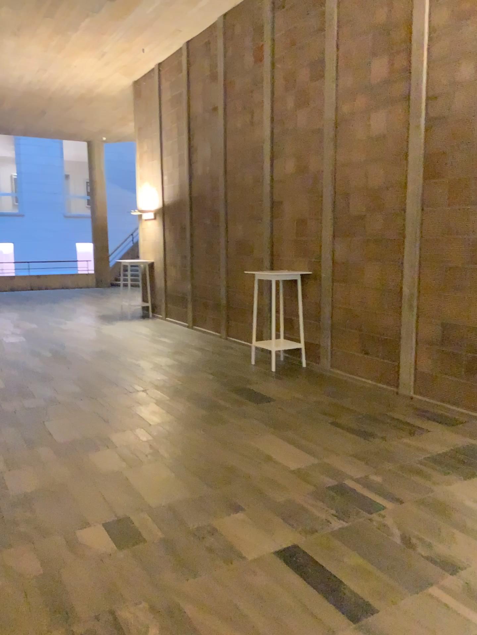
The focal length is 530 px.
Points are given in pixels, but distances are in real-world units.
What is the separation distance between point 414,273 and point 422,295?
219 millimetres

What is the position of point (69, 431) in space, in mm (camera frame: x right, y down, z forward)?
(-1348, 973, 4230)

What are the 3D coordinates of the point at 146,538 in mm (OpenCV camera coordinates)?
(-472, 1184, 2736)

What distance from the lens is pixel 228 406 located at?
483 centimetres

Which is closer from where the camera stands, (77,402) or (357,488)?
(357,488)

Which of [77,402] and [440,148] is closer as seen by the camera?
[440,148]

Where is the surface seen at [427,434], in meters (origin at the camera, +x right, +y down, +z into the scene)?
(1.51, 0.98, 4.19)

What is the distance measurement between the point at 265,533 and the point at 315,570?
38 centimetres

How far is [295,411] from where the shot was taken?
4.72 m

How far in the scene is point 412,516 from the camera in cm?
295

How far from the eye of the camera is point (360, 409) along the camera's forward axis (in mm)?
4777

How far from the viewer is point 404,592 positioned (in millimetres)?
2322

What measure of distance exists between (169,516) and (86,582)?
0.65m

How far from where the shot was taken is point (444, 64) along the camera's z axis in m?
4.56

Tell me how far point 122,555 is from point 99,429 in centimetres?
180

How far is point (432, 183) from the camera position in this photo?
4.70m

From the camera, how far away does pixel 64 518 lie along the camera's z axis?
2.93 m

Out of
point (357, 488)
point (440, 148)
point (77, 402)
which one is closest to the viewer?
point (357, 488)

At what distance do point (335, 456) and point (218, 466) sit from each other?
0.85m

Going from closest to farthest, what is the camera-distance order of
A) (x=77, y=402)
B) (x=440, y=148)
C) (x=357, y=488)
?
(x=357, y=488) → (x=440, y=148) → (x=77, y=402)

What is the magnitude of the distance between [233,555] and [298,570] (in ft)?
1.08

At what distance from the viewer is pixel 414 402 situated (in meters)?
4.93
